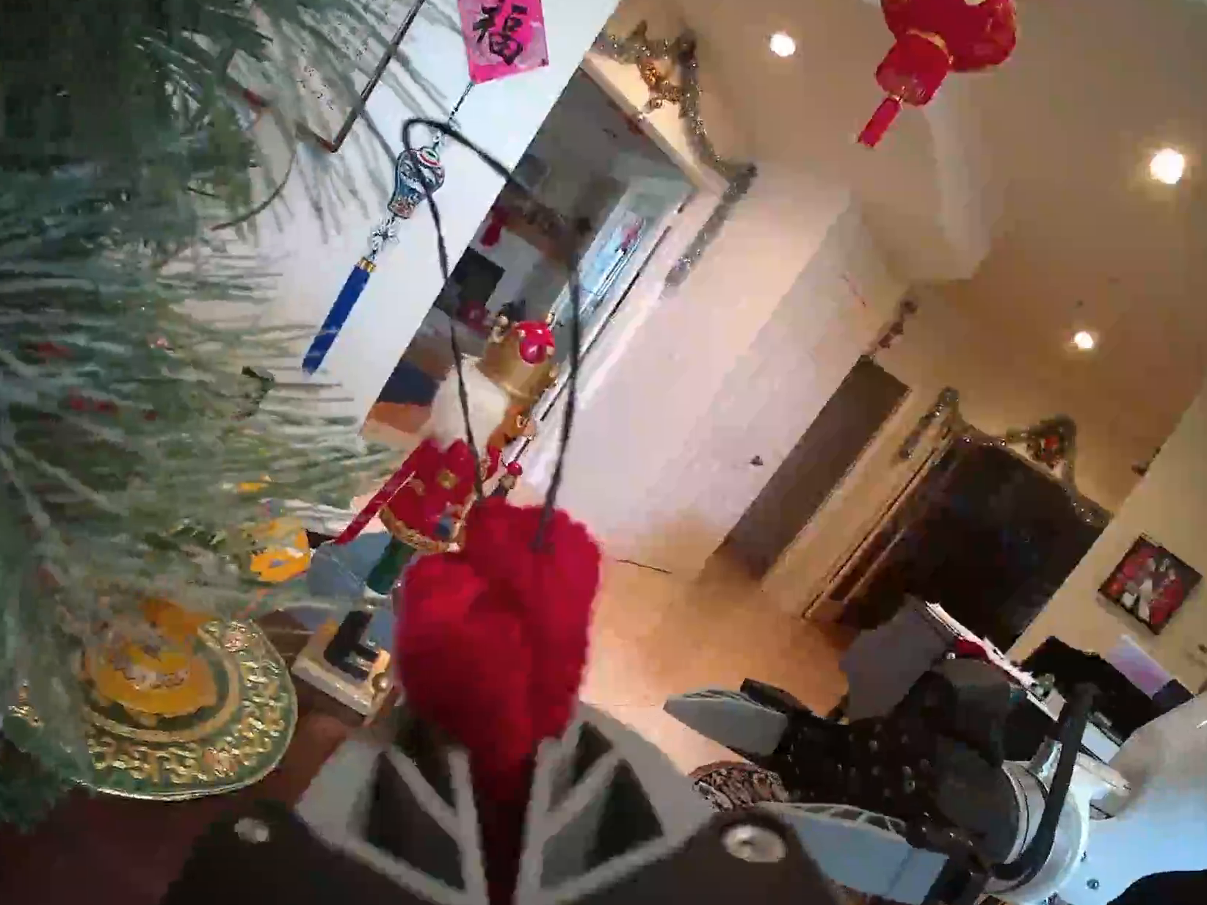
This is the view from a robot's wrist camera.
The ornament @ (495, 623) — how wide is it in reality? 1.1 inches.
